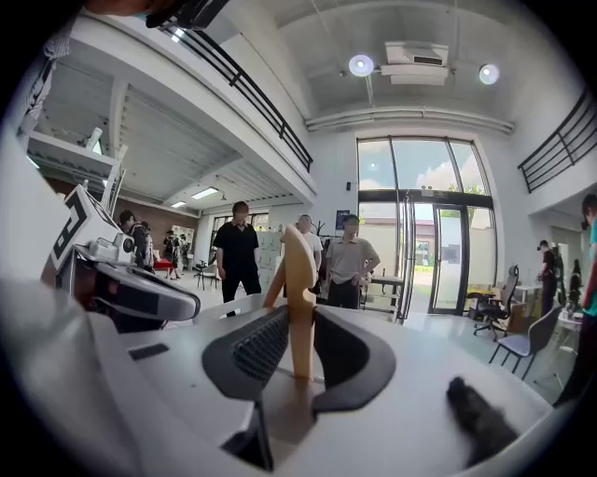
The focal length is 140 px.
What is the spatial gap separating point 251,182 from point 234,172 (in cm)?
48.5

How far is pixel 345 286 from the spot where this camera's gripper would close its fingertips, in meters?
1.47

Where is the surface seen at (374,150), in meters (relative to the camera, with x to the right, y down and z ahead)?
(1.982, -2.431, 3.300)

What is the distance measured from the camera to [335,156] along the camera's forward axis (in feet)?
11.34

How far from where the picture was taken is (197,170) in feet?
8.24

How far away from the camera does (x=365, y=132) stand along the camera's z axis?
324.6 centimetres

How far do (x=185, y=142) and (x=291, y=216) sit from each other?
9.258 feet

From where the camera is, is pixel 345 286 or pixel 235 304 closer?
pixel 235 304

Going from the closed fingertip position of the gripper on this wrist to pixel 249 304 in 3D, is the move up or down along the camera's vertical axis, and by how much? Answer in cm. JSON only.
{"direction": "down", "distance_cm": 13.7}

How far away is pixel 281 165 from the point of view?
222.7cm

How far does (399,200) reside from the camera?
2835 millimetres

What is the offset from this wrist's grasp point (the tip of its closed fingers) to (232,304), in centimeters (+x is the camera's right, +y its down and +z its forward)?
(-16.9, 11.4, 20.4)

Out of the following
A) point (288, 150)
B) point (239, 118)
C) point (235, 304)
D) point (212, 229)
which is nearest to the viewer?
point (235, 304)

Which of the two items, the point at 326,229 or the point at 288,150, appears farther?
the point at 326,229

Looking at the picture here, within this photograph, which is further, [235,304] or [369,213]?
[369,213]

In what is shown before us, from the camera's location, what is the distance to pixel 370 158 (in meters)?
3.31

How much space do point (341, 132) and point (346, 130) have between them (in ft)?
0.49

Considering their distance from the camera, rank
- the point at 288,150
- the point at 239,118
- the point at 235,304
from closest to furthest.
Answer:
the point at 235,304 < the point at 239,118 < the point at 288,150

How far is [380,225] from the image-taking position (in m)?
3.03

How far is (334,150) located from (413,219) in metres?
2.72

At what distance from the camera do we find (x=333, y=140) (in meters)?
3.57

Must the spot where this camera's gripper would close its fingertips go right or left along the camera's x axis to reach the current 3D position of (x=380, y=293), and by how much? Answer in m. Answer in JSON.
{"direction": "right", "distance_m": 1.612}

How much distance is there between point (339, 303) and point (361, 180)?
3.14 metres

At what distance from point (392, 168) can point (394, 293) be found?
3011 millimetres

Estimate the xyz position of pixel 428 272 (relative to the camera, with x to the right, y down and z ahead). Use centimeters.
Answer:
(268.7, 75.0, 237.6)

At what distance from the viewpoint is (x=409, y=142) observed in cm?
287.9

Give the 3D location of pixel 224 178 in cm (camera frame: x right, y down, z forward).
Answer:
(-186.1, -140.0, 292.0)
